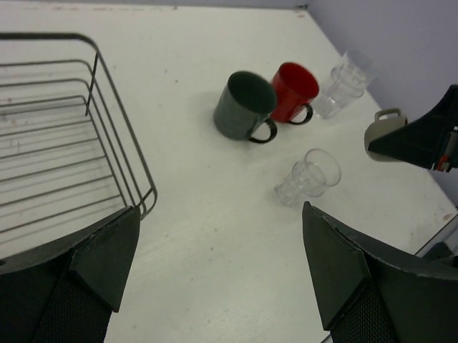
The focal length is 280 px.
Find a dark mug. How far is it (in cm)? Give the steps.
Location: (234, 107)
Edge pixels: (242, 139), (252, 72)
Size in the image = sqrt((252 - 242)**2 + (139 - 72)**2) = 68 px
True size ~ 11.4 cm
Depth = focal length * true size / size in the image = 280 * 11.4 / 68 = 46.9 cm
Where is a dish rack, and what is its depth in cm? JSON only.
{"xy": [74, 167], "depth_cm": 37.6}
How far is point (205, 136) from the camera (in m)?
0.48
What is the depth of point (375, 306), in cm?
7.3
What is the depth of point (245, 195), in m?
0.46
